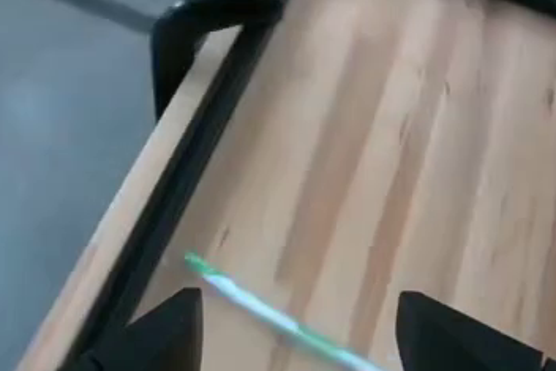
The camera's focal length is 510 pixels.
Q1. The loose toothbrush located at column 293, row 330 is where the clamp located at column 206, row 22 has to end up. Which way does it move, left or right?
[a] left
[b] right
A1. b

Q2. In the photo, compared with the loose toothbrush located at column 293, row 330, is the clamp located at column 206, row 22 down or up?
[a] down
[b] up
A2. b

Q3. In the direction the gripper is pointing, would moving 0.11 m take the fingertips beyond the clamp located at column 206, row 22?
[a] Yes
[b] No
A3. b

